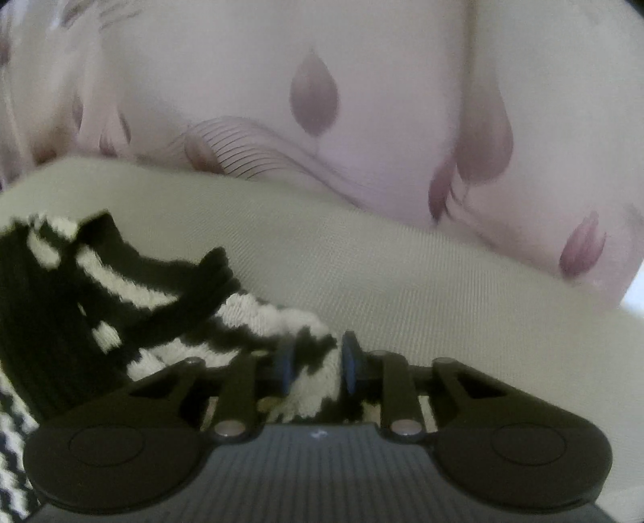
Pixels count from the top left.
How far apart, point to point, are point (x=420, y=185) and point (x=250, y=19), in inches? 9.5
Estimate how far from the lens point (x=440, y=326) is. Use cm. 17.9
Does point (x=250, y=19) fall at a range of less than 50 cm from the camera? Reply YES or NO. YES
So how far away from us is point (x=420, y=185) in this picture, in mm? 273
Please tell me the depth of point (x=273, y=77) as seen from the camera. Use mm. 255
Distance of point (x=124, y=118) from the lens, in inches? 12.8
